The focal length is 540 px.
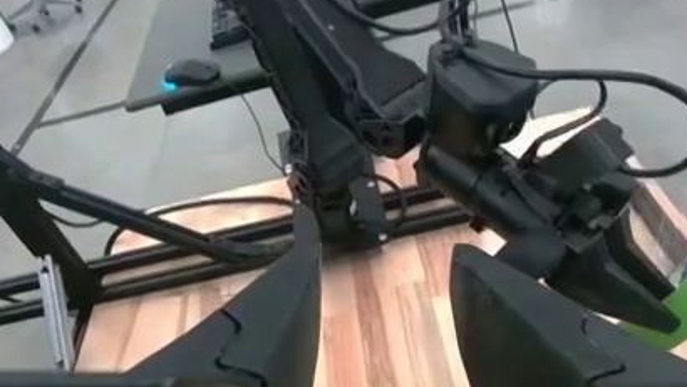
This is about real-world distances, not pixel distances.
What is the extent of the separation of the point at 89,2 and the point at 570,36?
4033 millimetres

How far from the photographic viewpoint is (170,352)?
6.4cm

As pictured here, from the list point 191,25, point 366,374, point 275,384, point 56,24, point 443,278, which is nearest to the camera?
point 275,384

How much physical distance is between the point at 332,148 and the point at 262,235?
7.91 inches

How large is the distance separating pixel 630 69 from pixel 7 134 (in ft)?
10.94

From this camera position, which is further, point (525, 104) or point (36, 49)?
point (36, 49)

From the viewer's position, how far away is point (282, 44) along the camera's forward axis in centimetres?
53.8

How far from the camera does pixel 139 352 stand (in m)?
0.68

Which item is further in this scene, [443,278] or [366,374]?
[443,278]

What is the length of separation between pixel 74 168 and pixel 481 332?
2.94 metres

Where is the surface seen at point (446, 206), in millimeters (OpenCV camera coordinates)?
(137, 17, 728)

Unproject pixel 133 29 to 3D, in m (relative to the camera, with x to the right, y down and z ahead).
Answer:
(-1.572, -1.229, 3.987)

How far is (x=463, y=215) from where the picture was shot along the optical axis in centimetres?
71.2

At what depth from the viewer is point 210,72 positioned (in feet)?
3.42

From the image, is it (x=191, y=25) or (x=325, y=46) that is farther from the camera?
(x=191, y=25)

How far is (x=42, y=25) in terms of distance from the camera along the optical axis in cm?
453.4

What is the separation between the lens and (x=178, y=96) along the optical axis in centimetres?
104.9

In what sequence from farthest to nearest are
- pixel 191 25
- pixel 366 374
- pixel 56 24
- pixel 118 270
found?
1. pixel 56 24
2. pixel 191 25
3. pixel 118 270
4. pixel 366 374

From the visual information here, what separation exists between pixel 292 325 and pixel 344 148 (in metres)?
0.57

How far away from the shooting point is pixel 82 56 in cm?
383.3

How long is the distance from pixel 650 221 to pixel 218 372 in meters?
0.70

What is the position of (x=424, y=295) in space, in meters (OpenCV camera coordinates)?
(0.096, 0.120, 0.648)

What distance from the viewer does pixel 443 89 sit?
368 mm
